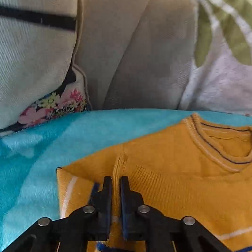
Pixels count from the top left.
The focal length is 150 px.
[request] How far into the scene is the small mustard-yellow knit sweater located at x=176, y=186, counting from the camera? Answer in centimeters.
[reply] Its depth is about 12.1 cm.
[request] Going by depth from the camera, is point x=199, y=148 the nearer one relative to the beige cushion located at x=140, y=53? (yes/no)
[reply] Yes.
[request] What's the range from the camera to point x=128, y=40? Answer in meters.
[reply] That's 0.160 m.
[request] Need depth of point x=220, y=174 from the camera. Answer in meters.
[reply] 0.138 m, roughly.
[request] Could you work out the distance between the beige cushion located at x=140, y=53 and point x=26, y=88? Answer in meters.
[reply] Straight line: 0.152 m.
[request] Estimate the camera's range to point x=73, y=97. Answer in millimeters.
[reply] Depth: 167 mm.
